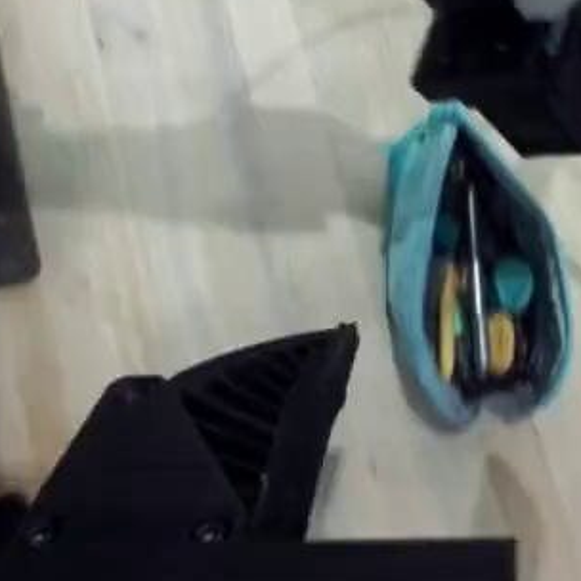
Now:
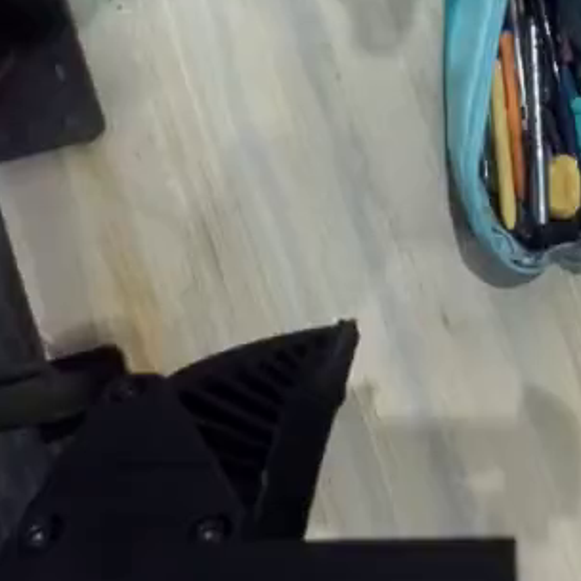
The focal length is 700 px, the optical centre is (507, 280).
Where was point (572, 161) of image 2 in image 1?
[506, 318]
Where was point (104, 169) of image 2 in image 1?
[34, 312]
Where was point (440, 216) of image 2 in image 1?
[374, 365]
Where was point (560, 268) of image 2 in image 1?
[495, 420]
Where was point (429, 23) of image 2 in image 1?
[373, 181]
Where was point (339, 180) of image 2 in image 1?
[274, 328]
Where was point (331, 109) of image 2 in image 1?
[272, 259]
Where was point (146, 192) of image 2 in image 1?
[75, 335]
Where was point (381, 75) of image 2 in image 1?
[324, 227]
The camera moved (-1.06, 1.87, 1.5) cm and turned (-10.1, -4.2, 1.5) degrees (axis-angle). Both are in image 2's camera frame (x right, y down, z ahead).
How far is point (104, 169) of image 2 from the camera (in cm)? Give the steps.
Same point in image 1: (34, 312)
Lens distortion: small
With the camera's turn undone = (34, 312) rotated by (10.1, 4.2, -1.5) degrees = (102, 201)
Parallax in y = 201 - 169 = 32 px
Pixels from centre = 201 - 280 = -79 px
Depth = (focal length * move down - pixels from centre * move ahead) / parallax = (700 * 1.87 - (-79) * 1.5) / 32 = (1309 - (-118.5)) / 32 = 1427.5 / 32 = 44.6 cm
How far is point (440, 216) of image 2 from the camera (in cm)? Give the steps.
Same point in image 1: (374, 365)
Lens distortion: small
With the camera's turn undone = (374, 365) rotated by (10.1, 4.2, -1.5) degrees = (428, 244)
Parallax in y = 244 - 216 = 28 px
Pixels from centre = 244 - 280 = -36 px
Depth = (focal length * move down - pixels from centre * move ahead) / parallax = (700 * 1.87 - (-36) * 1.5) / 28 = (1309 - (-54)) / 28 = 1363 / 28 = 48.7 cm
